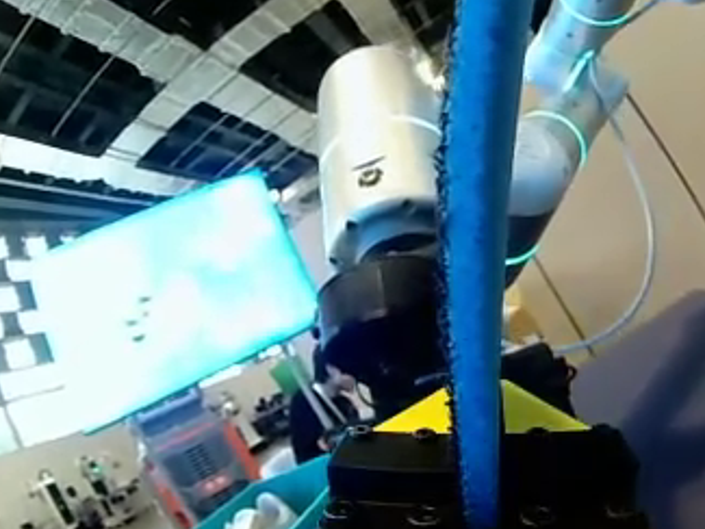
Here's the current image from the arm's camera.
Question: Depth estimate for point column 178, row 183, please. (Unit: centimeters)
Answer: approx. 794.8 cm

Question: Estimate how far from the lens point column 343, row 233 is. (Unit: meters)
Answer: approx. 0.271 m

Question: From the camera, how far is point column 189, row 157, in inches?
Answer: approx. 293.2 in

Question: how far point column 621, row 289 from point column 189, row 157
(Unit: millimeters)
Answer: approx. 7164 mm

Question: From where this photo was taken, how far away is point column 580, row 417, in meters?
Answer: approx. 0.634 m

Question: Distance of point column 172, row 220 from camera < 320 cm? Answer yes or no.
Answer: yes

